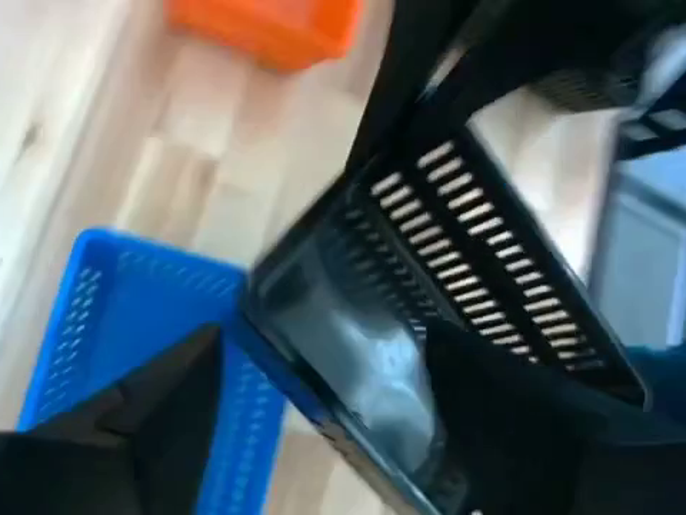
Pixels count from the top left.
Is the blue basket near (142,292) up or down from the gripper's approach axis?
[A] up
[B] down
[B]
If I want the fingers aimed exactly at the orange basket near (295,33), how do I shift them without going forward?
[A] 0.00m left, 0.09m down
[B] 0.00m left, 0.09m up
[B]
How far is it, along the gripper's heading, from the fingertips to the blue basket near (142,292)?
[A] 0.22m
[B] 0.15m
[B]
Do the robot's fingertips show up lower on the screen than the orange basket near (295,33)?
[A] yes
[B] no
[A]
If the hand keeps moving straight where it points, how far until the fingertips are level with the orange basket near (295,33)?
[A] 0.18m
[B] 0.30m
[A]
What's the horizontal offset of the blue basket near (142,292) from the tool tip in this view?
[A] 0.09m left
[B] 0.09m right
[A]
